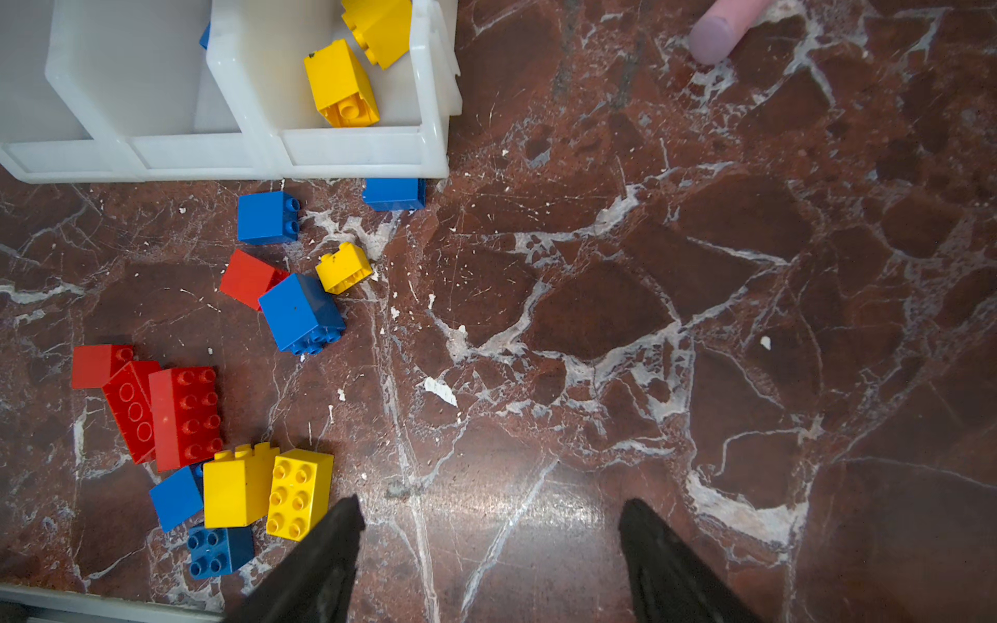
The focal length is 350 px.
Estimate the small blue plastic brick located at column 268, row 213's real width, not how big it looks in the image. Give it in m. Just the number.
0.043
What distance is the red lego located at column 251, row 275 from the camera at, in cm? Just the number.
25.7
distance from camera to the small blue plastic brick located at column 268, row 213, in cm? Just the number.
25.8
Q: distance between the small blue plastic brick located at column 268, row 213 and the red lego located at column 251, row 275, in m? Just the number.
0.045
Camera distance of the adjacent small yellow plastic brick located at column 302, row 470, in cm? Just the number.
23.1
